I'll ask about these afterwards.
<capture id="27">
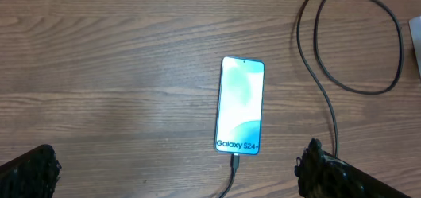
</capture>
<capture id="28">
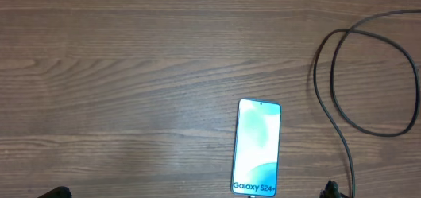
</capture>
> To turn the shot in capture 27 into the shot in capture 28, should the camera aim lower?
no
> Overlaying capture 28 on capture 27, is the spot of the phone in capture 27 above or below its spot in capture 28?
above
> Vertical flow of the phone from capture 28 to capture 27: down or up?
up
